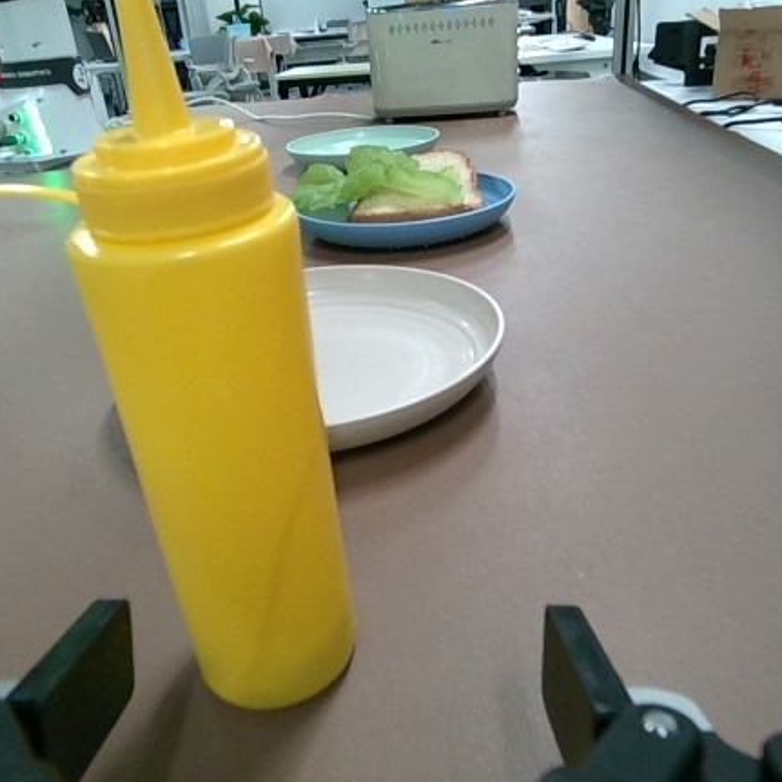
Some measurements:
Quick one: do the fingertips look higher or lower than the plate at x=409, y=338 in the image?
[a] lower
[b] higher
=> [a]
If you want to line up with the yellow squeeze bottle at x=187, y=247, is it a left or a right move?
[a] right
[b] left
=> [b]
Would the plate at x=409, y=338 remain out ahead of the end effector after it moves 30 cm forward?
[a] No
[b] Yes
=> [a]
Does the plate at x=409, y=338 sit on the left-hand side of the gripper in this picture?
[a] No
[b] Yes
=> [a]
